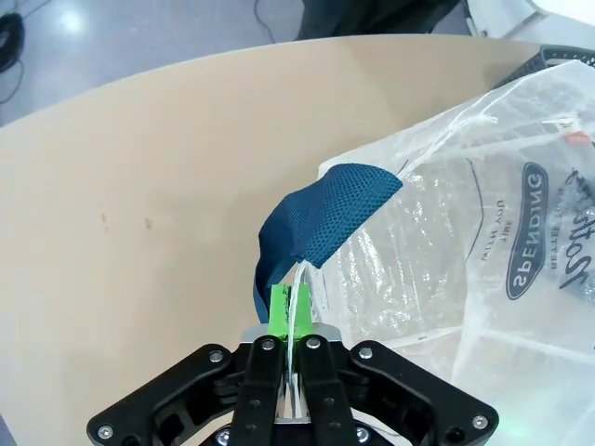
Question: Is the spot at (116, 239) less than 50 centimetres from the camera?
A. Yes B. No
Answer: A.

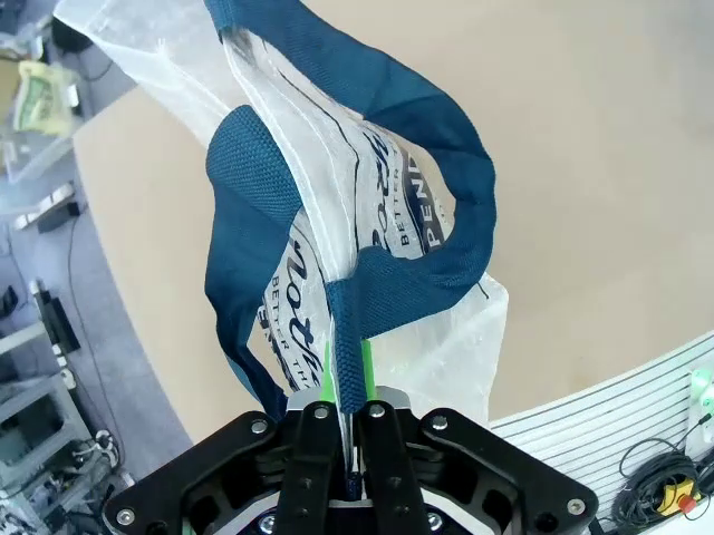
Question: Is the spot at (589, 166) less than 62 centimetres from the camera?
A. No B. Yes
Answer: B.

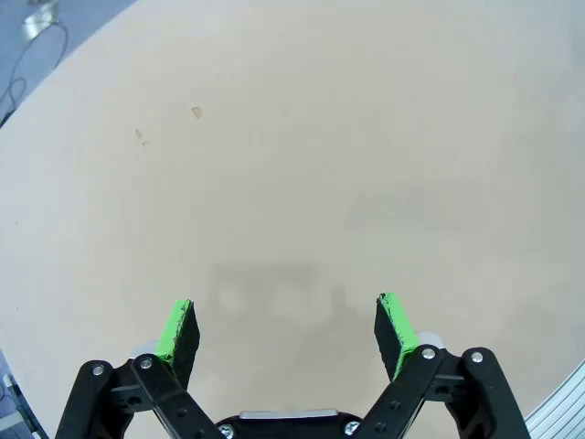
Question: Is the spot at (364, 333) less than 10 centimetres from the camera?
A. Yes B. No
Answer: B.

